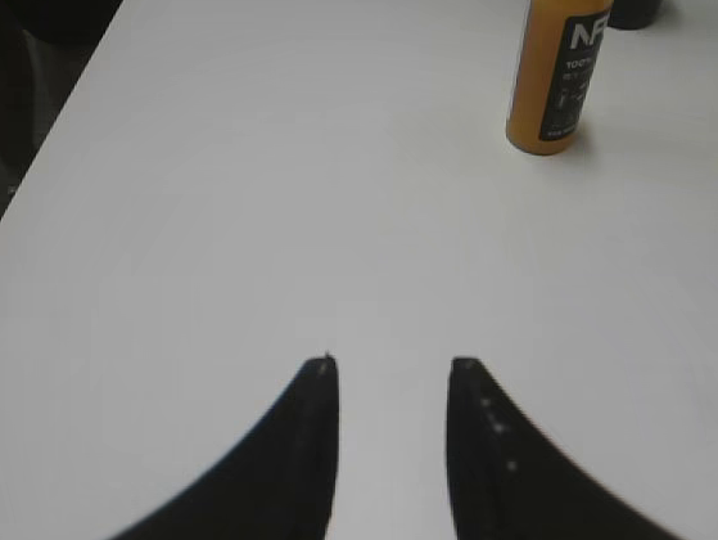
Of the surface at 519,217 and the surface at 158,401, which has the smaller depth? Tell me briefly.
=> Looks like the surface at 158,401.
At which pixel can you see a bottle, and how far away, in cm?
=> 560,55, 35.5 centimetres
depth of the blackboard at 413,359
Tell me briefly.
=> I'd need a view that shows the blackboard, and this one doesn't.
